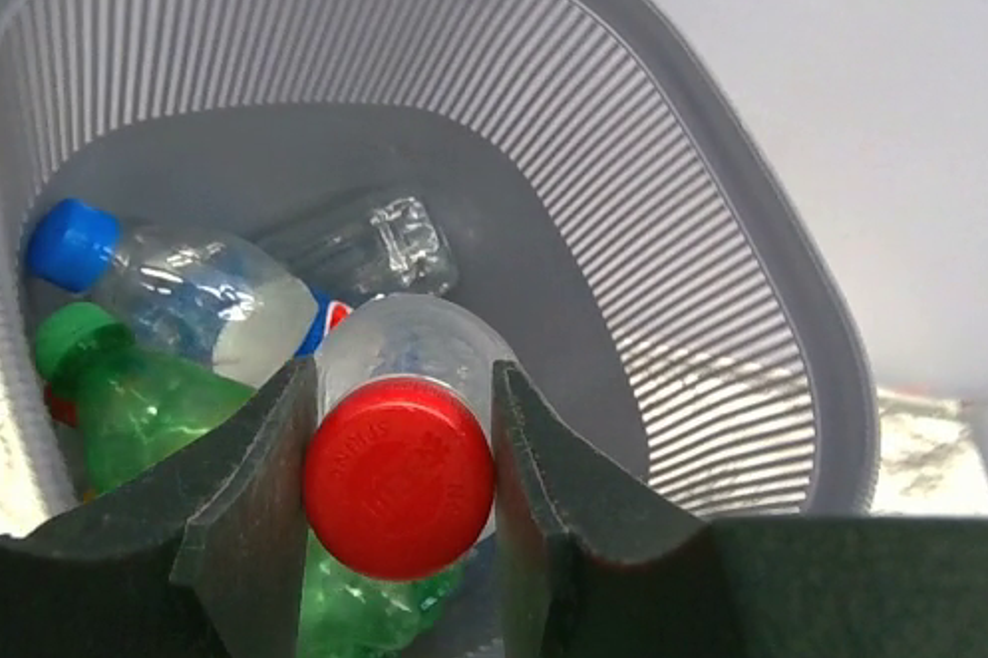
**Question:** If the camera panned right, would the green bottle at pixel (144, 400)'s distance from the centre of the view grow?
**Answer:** yes

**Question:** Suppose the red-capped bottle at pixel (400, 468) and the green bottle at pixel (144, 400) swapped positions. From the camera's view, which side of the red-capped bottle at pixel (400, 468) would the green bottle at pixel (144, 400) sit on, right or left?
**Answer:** right

